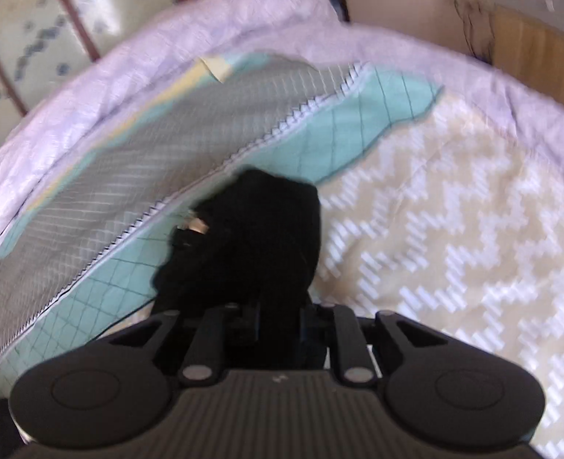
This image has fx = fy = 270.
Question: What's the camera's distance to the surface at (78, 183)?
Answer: 31.2 cm

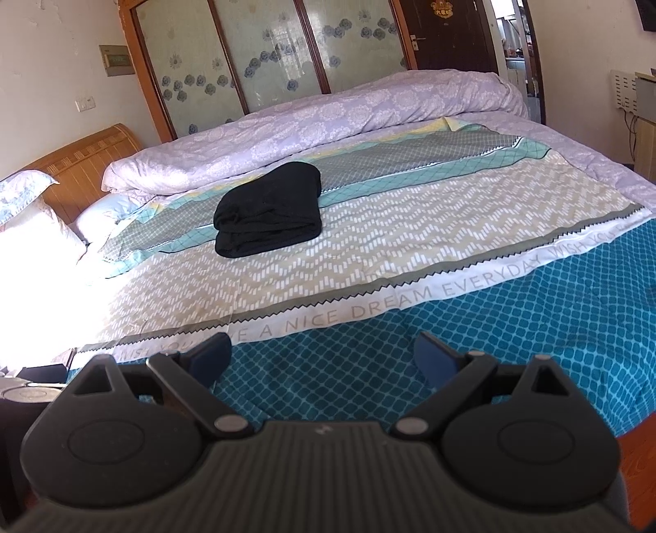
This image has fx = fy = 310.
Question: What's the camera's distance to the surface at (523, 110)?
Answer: 90.2 cm

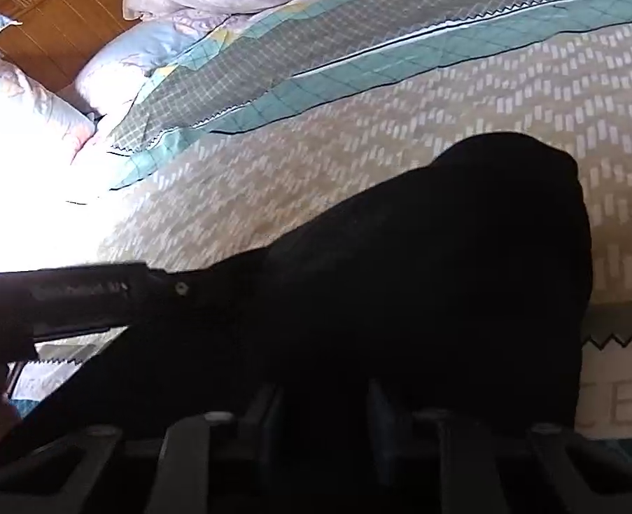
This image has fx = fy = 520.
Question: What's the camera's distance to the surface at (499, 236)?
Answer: 13.9 cm

